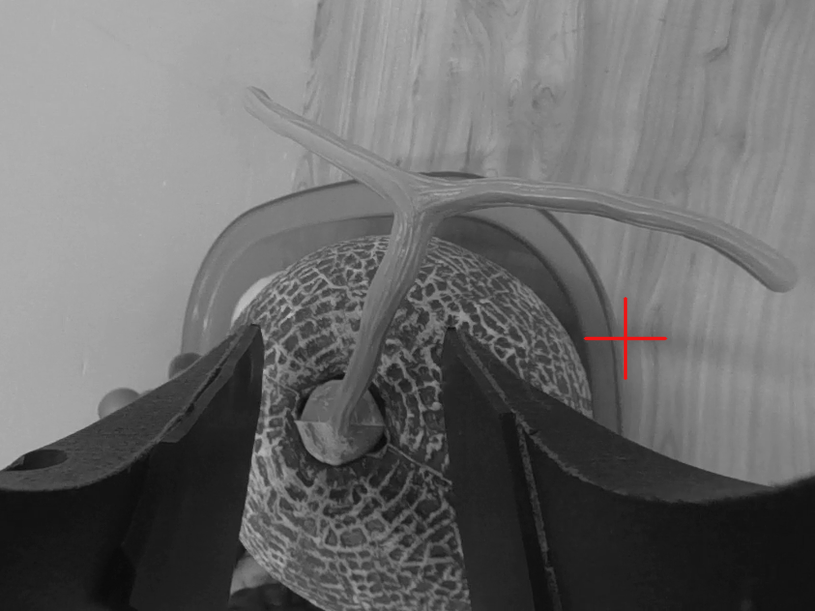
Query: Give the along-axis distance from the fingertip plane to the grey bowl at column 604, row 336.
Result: 0.031 m.
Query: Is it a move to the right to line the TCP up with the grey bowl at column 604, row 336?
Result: Yep.
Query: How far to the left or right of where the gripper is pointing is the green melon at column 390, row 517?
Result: Right 0.009 m.
